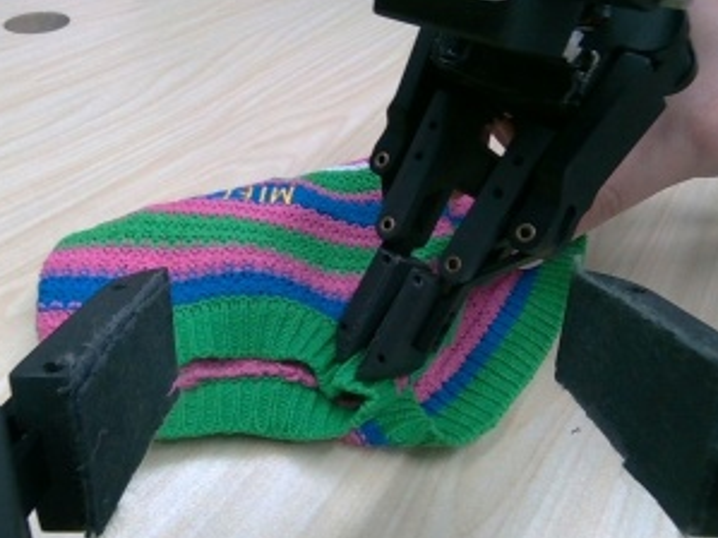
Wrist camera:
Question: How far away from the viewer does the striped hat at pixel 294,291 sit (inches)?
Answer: 7.3in.

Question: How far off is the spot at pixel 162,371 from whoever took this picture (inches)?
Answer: 3.5in.

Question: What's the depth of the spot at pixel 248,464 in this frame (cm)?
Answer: 16.6cm.

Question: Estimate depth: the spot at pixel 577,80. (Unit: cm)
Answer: 13.5cm.

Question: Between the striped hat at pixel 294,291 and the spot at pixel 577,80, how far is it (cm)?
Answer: 10.9cm.

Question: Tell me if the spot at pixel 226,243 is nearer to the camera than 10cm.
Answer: Nope.

